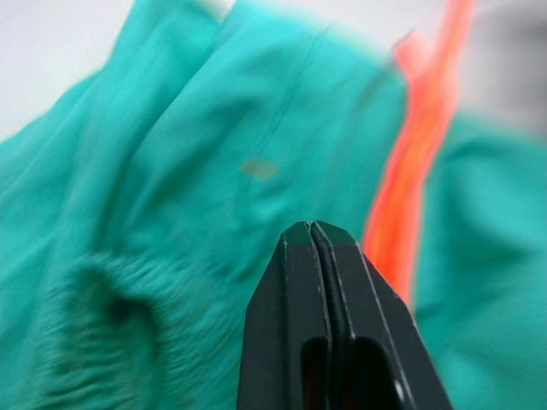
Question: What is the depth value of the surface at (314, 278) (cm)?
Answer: 6.7 centimeters

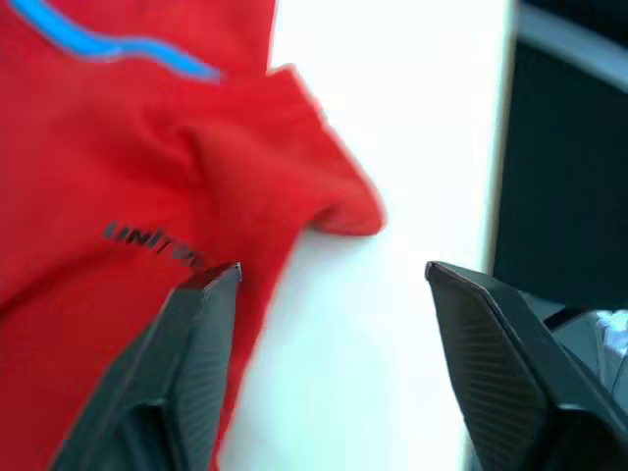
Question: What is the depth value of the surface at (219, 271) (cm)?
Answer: 8.7 centimeters

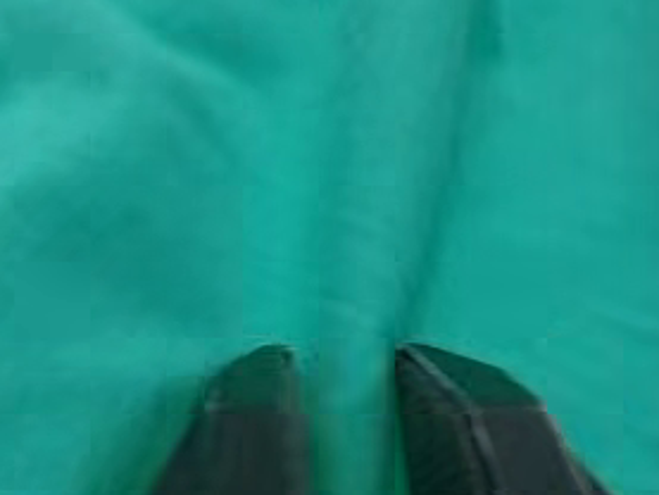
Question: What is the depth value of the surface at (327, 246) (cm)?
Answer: 10.3 centimeters

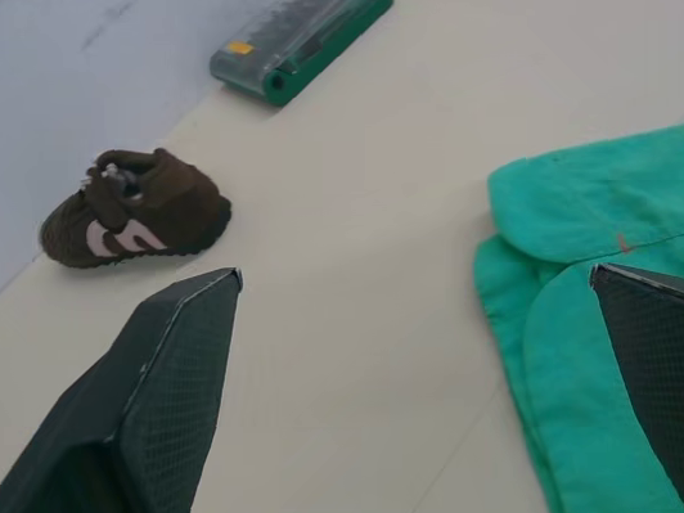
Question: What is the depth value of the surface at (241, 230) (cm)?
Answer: 36.2 centimeters

